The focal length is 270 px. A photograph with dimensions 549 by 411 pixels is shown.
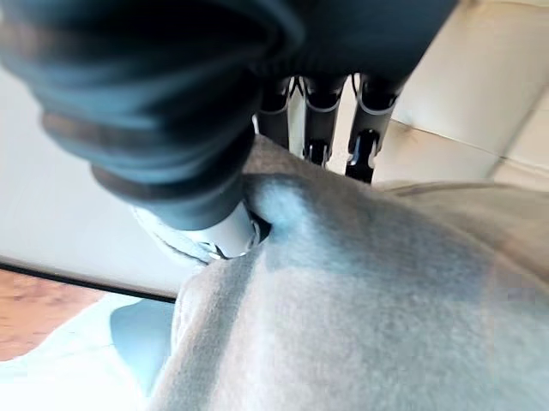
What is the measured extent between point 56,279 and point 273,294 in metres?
0.97

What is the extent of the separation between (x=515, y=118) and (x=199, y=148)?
0.59 metres

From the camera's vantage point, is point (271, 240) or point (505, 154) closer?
point (271, 240)

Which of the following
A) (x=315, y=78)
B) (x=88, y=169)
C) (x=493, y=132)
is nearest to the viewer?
(x=315, y=78)

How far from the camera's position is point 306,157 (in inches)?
5.66

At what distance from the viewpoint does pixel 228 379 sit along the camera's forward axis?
0.387 feet

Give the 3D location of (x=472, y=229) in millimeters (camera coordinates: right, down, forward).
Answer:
(85, 4, 110)

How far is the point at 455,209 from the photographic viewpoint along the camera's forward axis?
0.11 metres

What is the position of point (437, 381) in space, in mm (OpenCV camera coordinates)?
(62, 58, 96)

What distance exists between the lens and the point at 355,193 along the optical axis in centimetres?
11.5

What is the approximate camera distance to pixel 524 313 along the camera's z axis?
0.10 m

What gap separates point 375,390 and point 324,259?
49 millimetres

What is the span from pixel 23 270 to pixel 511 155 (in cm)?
118.8

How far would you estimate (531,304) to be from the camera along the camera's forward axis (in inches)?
3.92

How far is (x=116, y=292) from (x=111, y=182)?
98.6 centimetres

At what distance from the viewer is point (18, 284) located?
79.4 cm

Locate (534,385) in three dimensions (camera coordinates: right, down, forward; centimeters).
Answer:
(9.2, 5.7, 8.9)

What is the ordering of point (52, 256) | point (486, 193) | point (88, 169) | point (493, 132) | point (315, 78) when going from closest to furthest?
point (315, 78) < point (486, 193) < point (493, 132) < point (88, 169) < point (52, 256)

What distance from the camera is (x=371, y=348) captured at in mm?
101

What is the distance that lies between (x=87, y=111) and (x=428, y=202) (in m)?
0.12

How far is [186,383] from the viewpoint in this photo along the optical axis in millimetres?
120

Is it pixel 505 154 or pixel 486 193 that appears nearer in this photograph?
pixel 486 193
